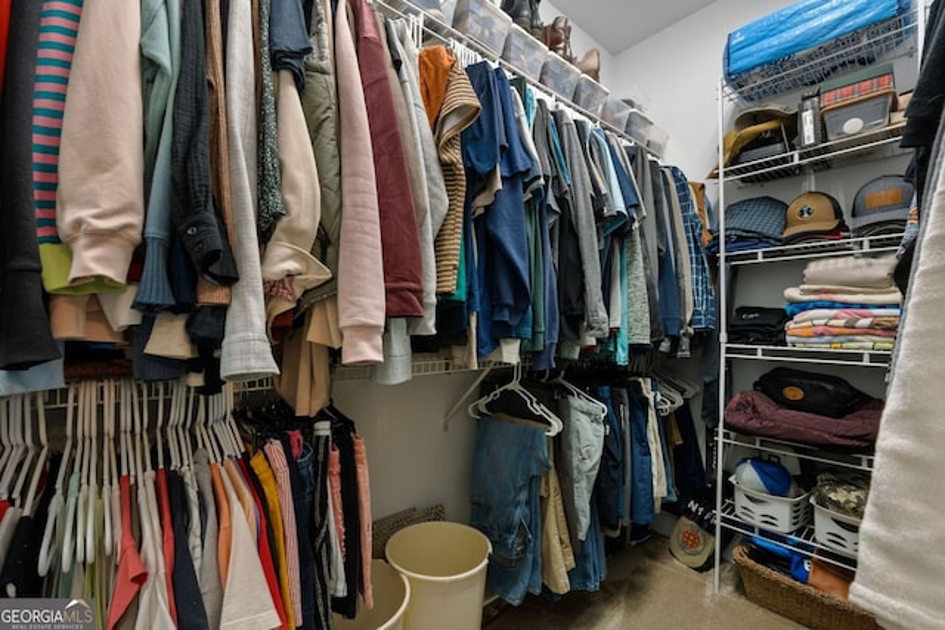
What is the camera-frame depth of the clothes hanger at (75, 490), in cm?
66.5
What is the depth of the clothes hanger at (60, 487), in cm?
65.6
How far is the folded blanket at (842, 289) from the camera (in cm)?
157.5
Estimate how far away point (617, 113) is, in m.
1.976
